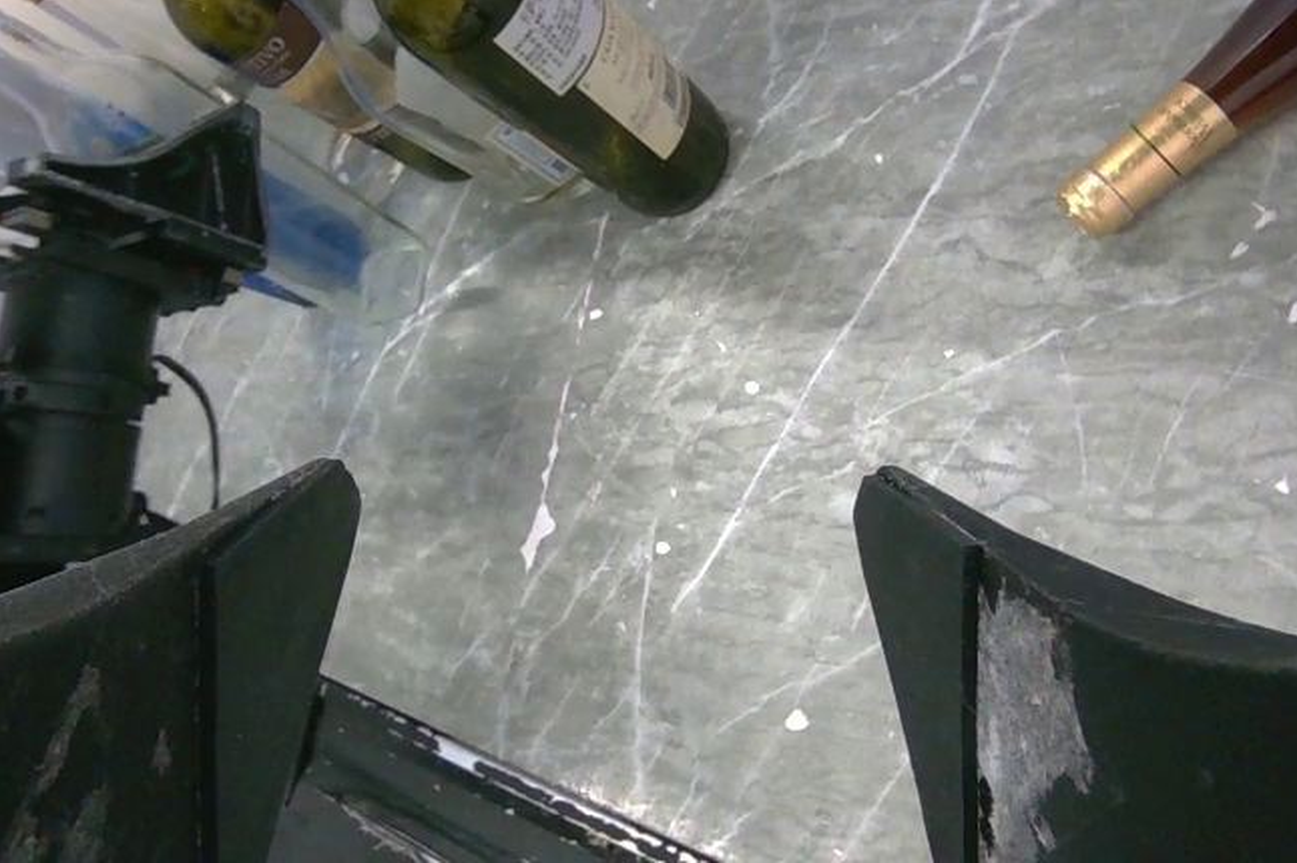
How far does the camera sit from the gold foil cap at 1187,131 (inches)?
13.0 in
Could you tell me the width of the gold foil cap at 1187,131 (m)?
0.027 m
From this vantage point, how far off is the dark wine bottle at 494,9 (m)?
0.334 m
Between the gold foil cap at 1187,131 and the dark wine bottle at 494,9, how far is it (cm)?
26.9 cm
